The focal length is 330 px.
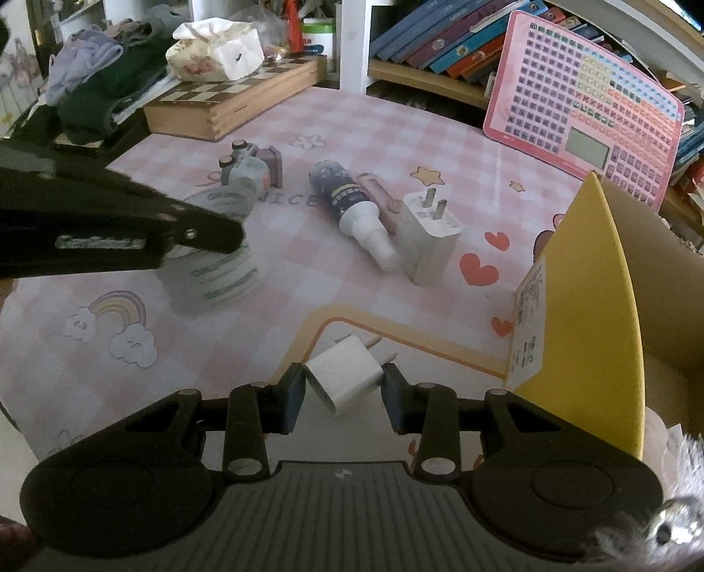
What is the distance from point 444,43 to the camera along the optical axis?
393mm

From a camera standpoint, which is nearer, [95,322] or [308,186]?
[95,322]

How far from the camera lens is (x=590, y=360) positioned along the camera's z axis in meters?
0.098

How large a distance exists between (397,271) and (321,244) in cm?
6.2

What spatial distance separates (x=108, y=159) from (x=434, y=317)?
46.0 cm

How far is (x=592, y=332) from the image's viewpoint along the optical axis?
0.340 feet

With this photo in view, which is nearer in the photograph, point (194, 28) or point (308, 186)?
point (308, 186)

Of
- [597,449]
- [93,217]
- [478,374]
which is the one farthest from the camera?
[478,374]

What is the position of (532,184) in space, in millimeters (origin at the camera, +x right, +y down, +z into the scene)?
(226, -129, 327)

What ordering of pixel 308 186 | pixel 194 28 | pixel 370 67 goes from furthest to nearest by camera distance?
pixel 370 67
pixel 194 28
pixel 308 186

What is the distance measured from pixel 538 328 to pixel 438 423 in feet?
0.416

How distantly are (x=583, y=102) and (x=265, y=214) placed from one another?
0.445 metres

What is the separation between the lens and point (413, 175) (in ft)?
1.025

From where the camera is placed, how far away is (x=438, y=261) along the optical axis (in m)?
0.214

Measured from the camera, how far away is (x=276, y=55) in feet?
1.392

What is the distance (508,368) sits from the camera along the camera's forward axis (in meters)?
0.188

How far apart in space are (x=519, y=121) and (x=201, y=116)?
1.347ft

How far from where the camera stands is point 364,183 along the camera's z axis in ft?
0.889

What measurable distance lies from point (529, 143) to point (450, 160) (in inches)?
5.82

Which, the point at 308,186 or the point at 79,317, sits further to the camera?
the point at 308,186

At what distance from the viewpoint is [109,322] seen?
20.1 centimetres

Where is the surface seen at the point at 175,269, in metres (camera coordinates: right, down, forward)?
(-0.089, -0.013, 0.161)

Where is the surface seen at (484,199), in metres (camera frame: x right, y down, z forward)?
(0.144, -0.095, 0.298)
